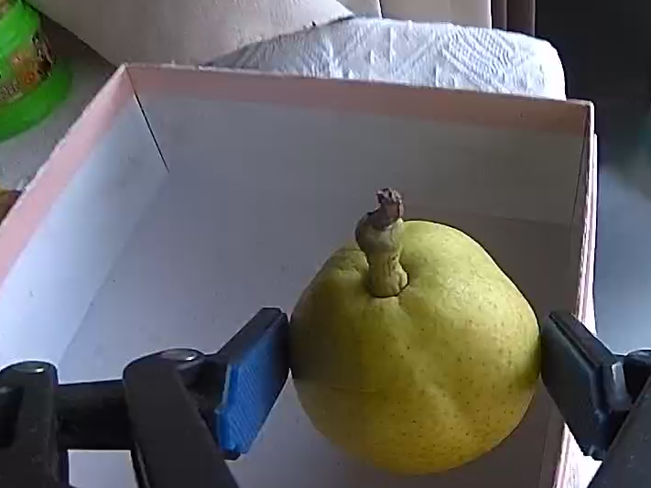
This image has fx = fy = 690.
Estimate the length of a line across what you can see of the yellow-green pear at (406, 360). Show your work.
Actual size ≈ 4.7 cm
Edge pixels: (334, 444), (494, 261)
Size in pixels = √((494 - 334)² + (444 - 261)²) = 243 px
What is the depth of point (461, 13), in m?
0.574
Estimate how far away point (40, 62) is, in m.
0.367
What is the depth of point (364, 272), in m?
0.127
